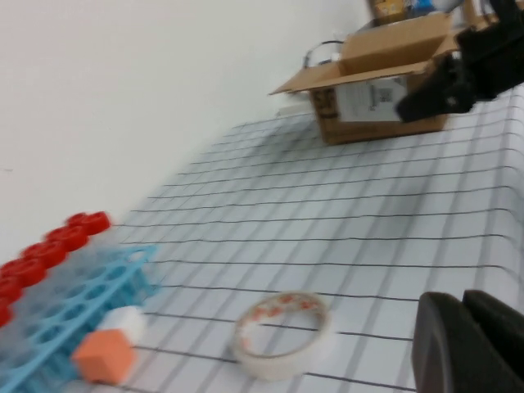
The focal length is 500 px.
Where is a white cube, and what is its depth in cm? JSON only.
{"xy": [129, 319], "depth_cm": 50.5}
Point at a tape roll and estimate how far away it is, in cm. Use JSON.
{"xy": [270, 368], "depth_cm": 40.2}
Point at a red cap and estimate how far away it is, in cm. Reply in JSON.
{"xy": [97, 221], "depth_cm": 56.2}
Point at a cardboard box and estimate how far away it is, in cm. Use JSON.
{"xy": [355, 92], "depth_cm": 76.8}
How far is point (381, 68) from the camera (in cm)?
88.2
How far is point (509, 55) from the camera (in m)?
0.457
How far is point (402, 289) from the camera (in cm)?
45.4
